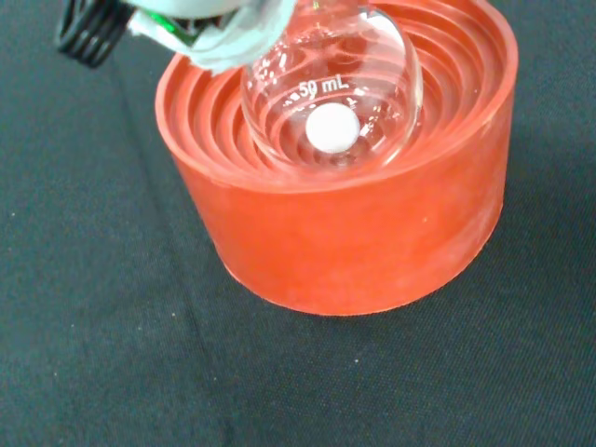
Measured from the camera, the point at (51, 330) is 173 millimeters away.
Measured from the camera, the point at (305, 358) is 152 millimeters away.
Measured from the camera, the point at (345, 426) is 139 millimeters away.
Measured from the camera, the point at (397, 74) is 144 millimeters away.
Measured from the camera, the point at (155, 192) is 204 millimeters away.
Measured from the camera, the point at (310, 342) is 155 millimeters away.
